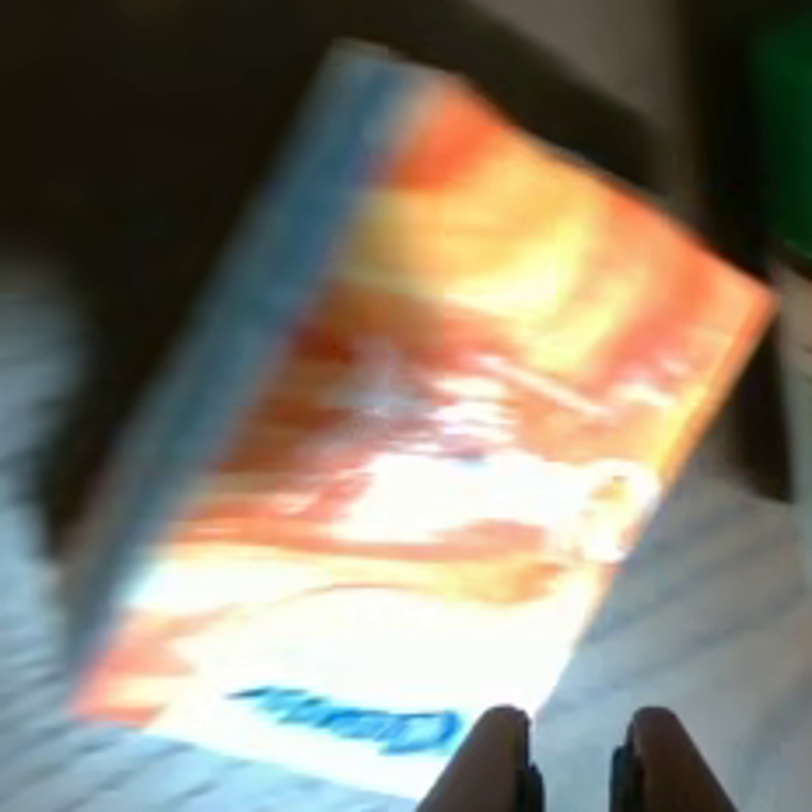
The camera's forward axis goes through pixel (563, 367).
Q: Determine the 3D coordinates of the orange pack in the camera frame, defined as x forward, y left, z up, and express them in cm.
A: (11.5, 1.1, 0.1)
